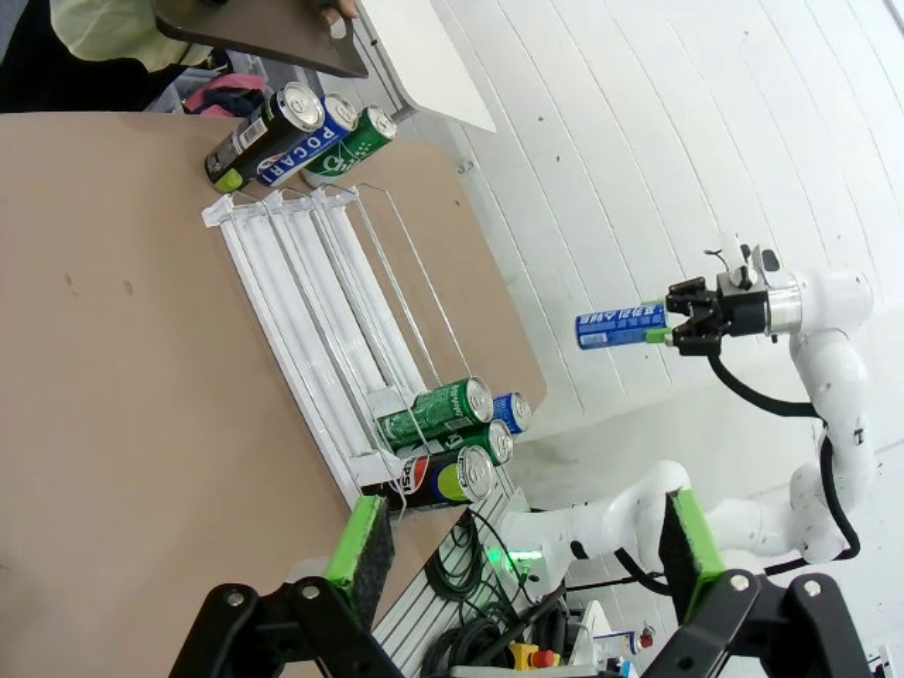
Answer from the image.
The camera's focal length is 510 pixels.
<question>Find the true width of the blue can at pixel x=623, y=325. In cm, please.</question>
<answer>It measures about 4.7 cm.</answer>
